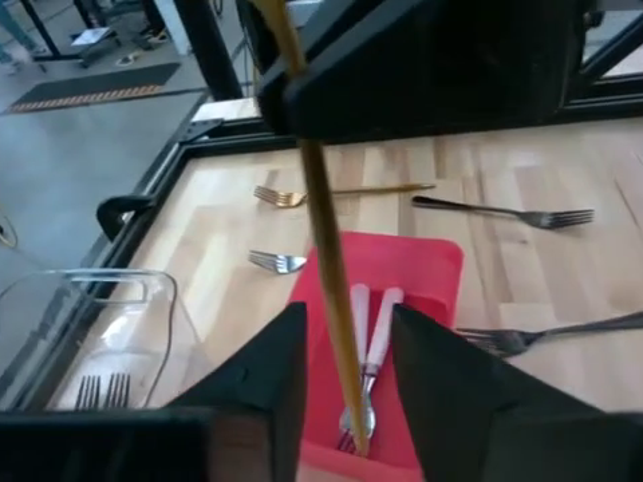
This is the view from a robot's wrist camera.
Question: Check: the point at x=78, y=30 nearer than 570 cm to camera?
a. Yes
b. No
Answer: a.

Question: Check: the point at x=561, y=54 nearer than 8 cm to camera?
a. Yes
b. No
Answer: b.

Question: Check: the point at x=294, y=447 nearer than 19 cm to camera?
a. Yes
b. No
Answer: a.

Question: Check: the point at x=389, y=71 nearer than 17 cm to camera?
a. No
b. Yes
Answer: b.

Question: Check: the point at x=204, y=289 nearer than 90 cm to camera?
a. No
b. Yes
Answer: b.

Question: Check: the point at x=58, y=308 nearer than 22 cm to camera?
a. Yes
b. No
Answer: b.

